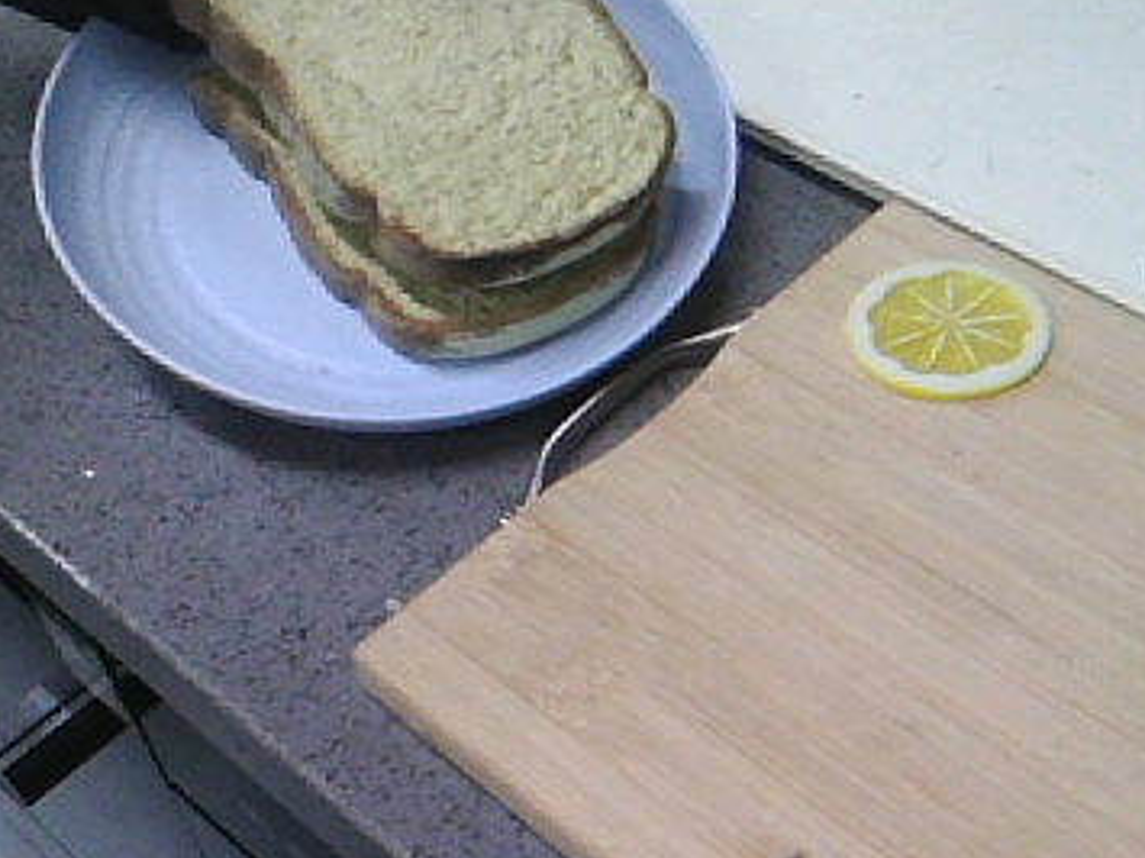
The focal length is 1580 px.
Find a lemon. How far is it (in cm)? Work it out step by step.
Pixel: (940, 327)
Edges: (846, 330), (1049, 330)
Size in the image = 1049 - 846 = 203 px
Actual size ≈ 5.8 cm
Depth = focal length · actual size / size in the image = 1580 · 5.8 / 203 = 45.1 cm
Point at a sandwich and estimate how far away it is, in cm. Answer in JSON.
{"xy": [446, 111], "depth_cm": 49.3}
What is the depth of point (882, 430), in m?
0.449
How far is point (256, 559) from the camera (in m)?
0.463
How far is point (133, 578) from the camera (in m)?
0.462
